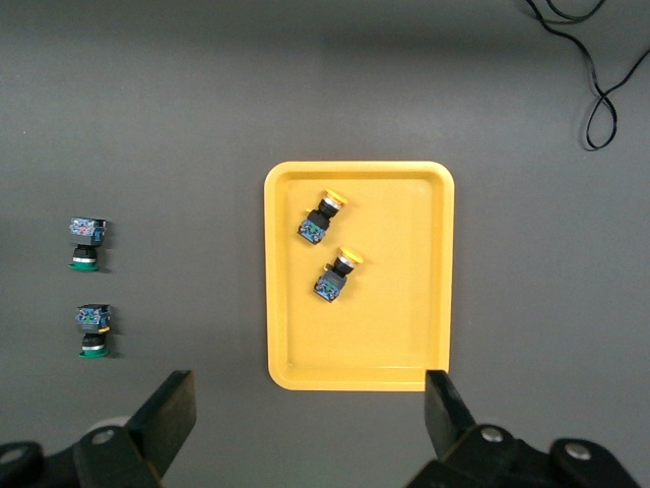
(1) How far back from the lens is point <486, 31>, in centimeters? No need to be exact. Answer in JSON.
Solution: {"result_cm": 55}
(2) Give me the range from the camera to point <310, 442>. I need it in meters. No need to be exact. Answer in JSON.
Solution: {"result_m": 0.62}
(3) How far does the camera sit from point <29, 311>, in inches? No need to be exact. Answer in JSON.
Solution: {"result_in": 24}
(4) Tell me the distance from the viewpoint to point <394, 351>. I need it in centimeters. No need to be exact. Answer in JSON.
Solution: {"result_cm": 60}
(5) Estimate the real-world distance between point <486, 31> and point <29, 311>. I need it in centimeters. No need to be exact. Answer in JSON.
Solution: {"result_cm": 81}
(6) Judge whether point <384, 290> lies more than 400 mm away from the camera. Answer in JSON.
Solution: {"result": true}
